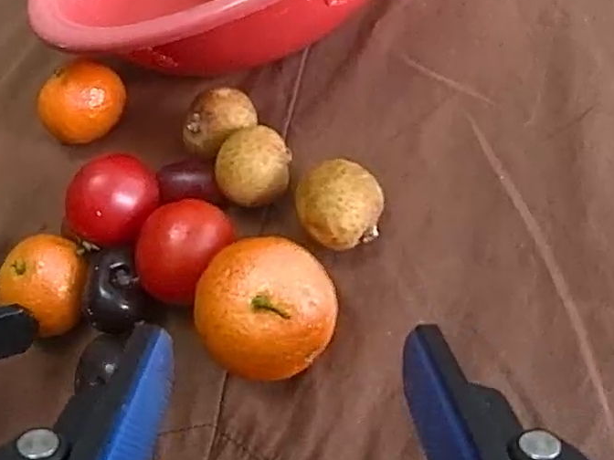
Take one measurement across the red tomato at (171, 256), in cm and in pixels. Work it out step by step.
True span ≈ 3.3 cm
Edges: (148, 292), (208, 203)
Apparent span = √((208 − 148)² + (292 − 203)²) = 107 px
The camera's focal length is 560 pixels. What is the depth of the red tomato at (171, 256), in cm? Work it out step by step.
Distance = focal length × true span / apparent span = 560 × 3.3 / 107 = 17.3 cm
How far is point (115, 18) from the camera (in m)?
0.26
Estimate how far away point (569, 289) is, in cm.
14.2
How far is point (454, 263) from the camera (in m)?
0.16
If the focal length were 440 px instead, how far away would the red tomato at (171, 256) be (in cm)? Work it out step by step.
Distance = focal length × true span / apparent span = 440 × 3.3 / 107 = 13.6 cm
